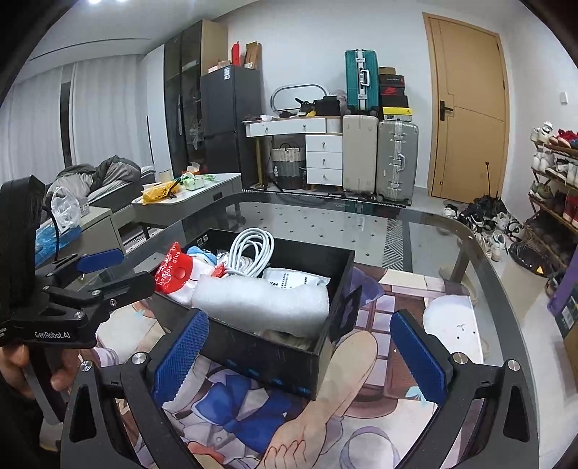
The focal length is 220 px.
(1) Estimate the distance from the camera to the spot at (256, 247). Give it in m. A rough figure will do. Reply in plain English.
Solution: Estimated at 0.2 meters.
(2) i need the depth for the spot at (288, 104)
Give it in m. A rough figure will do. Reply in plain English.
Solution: 2.0 meters or so.
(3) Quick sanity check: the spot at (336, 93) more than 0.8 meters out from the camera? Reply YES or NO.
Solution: YES.
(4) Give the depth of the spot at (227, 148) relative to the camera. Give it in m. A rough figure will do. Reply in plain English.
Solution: Somewhere near 2.1 meters.
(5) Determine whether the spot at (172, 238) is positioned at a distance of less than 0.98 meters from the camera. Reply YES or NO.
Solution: YES.
